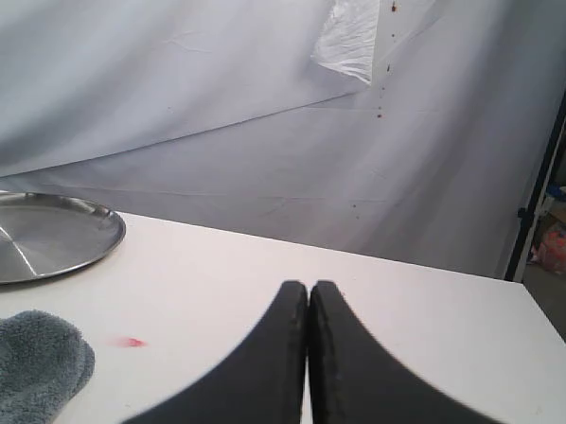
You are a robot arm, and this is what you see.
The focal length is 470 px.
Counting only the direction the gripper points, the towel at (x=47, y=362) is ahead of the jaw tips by 8 inches.
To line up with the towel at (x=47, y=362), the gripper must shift left.
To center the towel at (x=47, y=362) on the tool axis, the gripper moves 8 inches left and 7 inches down.
